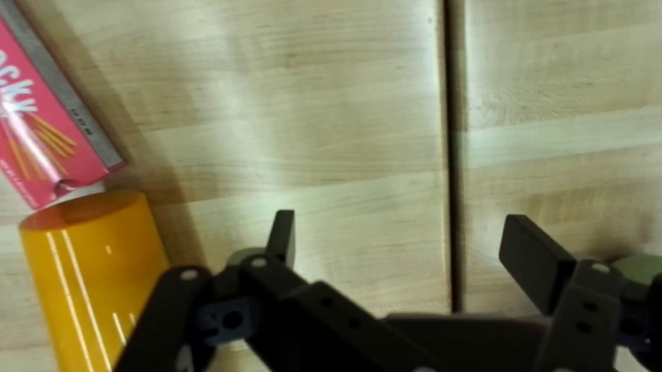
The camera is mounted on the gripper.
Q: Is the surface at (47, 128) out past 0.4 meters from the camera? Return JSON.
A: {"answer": false}
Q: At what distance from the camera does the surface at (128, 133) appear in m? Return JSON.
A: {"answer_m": 0.258}
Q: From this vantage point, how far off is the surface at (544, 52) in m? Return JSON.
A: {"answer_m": 0.248}
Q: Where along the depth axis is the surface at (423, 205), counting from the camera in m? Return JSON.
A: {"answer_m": 0.278}
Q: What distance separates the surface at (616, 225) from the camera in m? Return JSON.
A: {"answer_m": 0.287}
